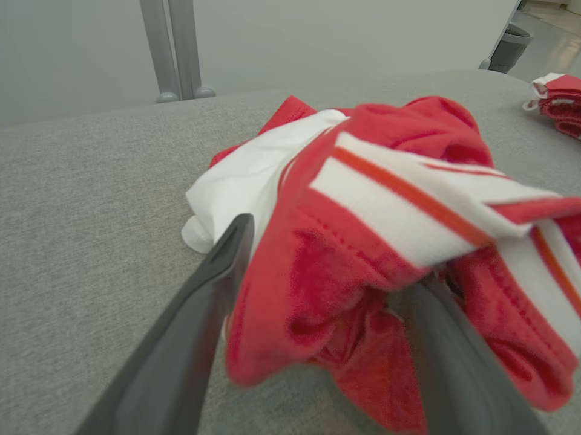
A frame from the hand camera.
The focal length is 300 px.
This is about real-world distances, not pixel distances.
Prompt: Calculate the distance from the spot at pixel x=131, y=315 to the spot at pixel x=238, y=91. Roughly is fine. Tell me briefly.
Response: 0.56m or so.

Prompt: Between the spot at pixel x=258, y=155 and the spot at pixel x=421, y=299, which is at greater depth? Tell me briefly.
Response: the spot at pixel x=258, y=155

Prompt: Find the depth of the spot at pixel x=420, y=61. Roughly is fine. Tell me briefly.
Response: About 0.78m.

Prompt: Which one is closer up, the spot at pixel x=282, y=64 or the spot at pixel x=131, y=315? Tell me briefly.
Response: The spot at pixel x=131, y=315 is in front.

